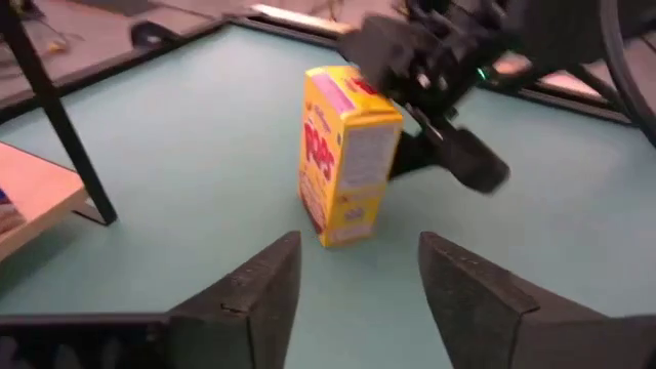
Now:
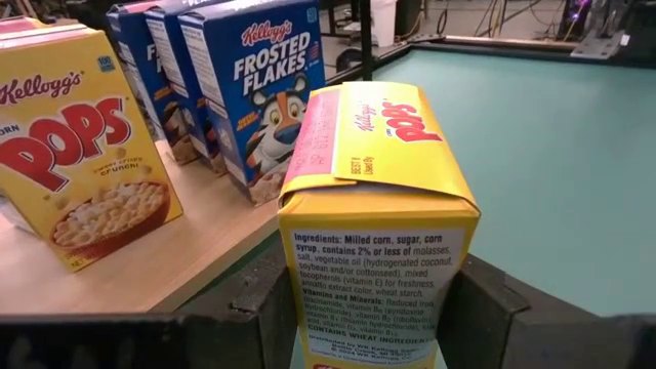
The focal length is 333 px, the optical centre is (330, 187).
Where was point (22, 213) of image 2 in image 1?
out of view
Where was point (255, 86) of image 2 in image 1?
out of view
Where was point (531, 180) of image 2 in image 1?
[286, 203]
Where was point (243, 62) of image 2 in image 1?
out of view
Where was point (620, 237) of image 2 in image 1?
[339, 266]
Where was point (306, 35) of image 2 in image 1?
out of view
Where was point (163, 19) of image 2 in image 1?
out of view
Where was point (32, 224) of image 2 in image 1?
out of view
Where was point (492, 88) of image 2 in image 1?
[291, 84]
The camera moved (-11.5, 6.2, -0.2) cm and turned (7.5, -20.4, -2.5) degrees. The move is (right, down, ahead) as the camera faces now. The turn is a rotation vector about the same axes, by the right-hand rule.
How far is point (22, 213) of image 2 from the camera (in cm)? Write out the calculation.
Match in image 1: out of view, so can't triangulate
Depth ≈ 17.0 cm
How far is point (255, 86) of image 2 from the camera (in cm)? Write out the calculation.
Match in image 1: out of view, so can't triangulate
Depth ≈ 19.4 cm
